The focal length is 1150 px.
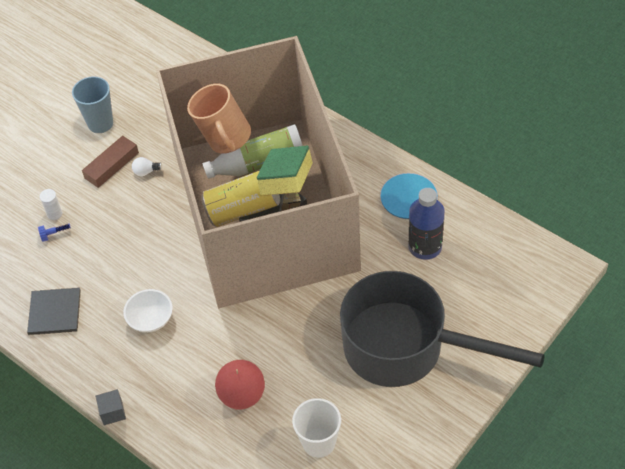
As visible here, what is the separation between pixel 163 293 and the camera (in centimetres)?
198.8

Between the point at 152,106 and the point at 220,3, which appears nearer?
the point at 152,106

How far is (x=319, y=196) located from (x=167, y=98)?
0.33 m

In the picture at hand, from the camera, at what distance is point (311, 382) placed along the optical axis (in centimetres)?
190.3

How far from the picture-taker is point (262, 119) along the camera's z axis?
2209 mm

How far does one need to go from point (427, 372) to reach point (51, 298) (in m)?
0.67

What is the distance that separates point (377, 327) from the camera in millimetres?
1953

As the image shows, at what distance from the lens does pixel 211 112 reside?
2.07 metres

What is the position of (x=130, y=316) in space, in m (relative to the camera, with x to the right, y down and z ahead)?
(-0.314, 0.141, 1.983)

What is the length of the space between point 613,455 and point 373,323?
920 mm

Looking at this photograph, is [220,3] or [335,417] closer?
[335,417]

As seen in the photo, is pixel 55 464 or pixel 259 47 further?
pixel 55 464

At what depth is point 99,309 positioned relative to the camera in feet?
6.59

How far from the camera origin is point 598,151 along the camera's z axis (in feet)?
10.19

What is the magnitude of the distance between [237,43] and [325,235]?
1.63 metres

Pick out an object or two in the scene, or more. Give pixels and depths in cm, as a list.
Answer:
- can (236,200): 194.4 cm
- tile (54,311): 200.0 cm

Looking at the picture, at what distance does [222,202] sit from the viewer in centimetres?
194.7

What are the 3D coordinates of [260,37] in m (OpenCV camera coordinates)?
(-0.155, -0.589, 3.428)
